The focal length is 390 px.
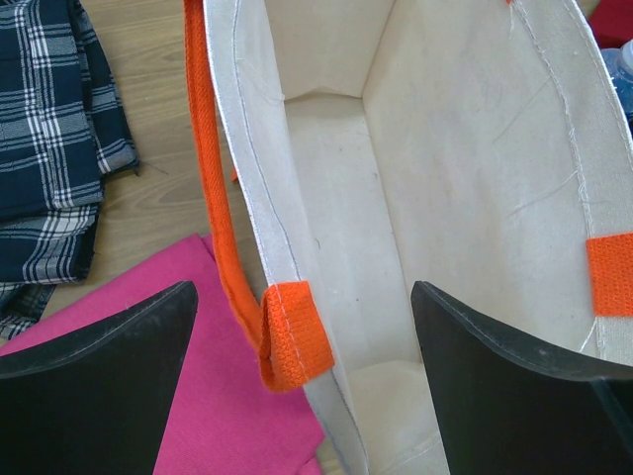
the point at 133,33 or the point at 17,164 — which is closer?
the point at 17,164

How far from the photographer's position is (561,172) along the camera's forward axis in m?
0.208

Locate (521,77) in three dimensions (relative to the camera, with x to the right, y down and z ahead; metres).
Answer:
(0.119, -0.096, 0.224)

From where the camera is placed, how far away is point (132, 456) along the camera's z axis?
0.099m

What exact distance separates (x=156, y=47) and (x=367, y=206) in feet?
1.002

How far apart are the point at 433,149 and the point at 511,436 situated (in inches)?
11.26

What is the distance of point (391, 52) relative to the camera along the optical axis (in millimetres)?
351

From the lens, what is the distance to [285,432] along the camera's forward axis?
339 mm

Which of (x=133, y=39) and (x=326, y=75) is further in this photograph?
(x=133, y=39)

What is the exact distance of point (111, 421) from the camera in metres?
0.090

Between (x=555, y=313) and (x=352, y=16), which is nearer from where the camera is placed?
(x=555, y=313)

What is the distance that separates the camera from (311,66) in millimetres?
357

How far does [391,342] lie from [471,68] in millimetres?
255

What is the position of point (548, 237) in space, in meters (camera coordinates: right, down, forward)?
(0.129, -0.002, 0.216)

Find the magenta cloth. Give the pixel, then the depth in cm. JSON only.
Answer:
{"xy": [199, 417], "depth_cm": 33.3}

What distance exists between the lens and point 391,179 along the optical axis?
411 millimetres

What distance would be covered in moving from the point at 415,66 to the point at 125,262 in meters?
0.325

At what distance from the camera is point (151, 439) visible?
11.1cm
